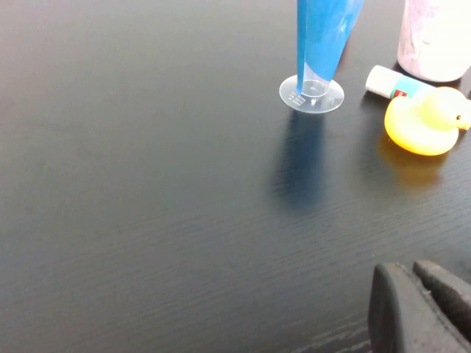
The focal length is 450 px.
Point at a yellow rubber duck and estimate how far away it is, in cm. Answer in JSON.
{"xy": [424, 125], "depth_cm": 30.2}
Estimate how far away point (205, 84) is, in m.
0.369
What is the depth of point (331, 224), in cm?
26.8
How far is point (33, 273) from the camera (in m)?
0.236
